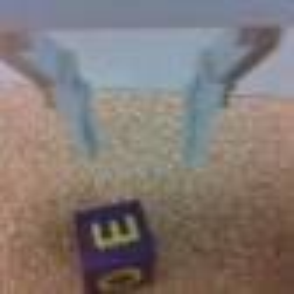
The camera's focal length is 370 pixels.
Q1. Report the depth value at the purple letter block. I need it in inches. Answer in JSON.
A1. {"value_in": 7.0}

